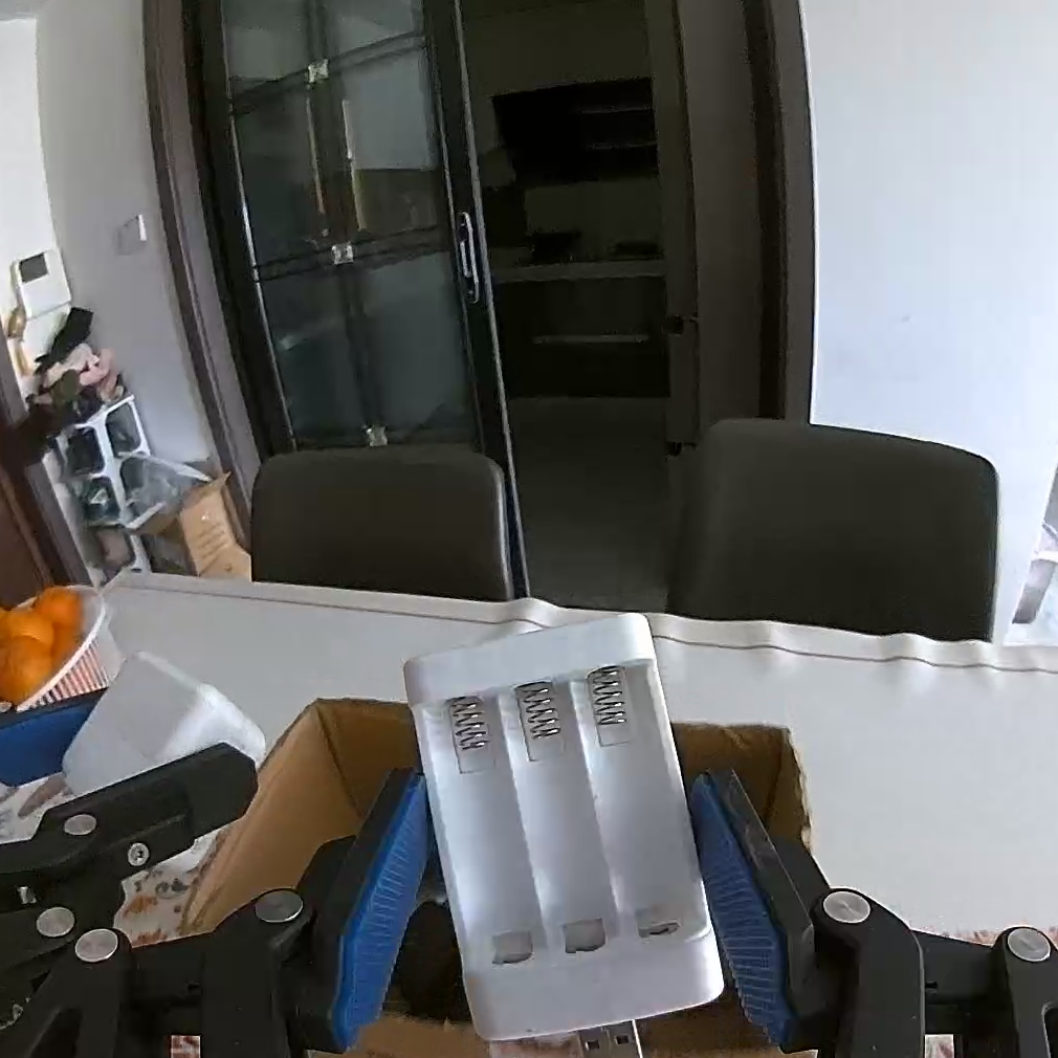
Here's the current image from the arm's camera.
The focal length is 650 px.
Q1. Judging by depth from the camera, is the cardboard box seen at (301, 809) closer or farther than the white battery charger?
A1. farther

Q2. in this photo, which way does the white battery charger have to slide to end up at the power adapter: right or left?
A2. left

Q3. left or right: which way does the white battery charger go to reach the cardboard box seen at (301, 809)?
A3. left

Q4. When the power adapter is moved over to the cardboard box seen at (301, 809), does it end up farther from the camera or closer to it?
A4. farther

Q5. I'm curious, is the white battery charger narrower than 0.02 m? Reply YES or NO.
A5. NO

